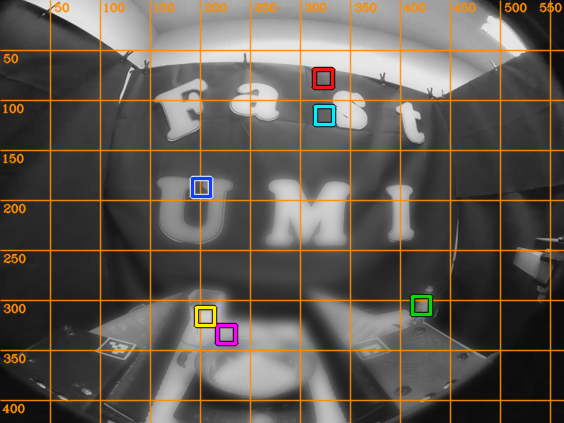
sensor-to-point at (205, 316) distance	54.6 centimetres
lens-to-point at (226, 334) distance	67.0 centimetres
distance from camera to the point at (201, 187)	88.5 centimetres
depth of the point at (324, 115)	97.2 centimetres
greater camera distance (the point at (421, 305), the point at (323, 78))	the point at (323, 78)
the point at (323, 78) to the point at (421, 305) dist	127.3 centimetres
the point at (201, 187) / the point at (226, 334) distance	67.1 centimetres
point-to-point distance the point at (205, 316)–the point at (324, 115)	104.8 centimetres
